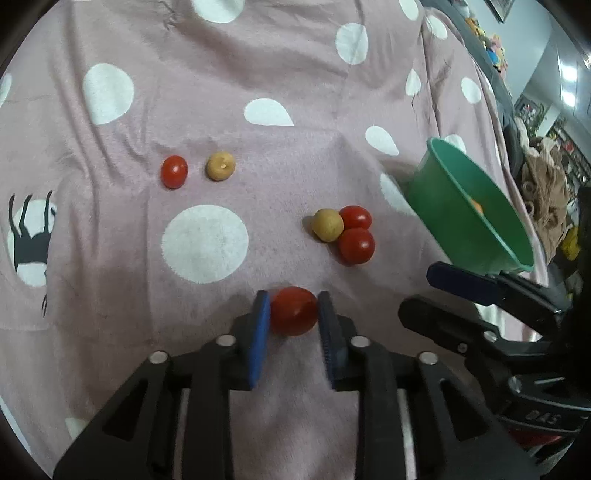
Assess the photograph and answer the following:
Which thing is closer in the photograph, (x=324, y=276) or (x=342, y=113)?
(x=324, y=276)

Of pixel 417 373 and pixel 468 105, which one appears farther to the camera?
pixel 468 105

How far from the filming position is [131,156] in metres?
0.155

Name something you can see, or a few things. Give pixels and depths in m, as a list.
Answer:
- red cherry tomato [294,311]: 0.118 m
- lone small red tomato [174,171]: 0.168 m
- pink polka-dot blanket [259,67]: 0.210 m

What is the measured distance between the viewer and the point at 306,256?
173 millimetres

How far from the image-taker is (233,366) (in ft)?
0.227

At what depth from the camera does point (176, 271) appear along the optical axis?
0.140 m

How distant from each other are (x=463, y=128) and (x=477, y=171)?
0.198 metres

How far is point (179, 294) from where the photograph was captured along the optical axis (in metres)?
0.131

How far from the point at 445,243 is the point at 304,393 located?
17.8 cm

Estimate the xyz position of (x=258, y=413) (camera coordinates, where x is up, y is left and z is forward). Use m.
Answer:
(-0.096, 0.021, 0.099)

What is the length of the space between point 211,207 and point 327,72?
248 mm

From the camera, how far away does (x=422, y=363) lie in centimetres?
6.2

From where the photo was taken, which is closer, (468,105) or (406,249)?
(406,249)

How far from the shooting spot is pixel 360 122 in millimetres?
330

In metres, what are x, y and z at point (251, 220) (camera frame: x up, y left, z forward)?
(0.017, 0.036, 0.181)

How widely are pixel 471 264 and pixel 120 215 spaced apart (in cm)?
31.7

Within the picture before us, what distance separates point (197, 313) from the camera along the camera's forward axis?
0.420 ft
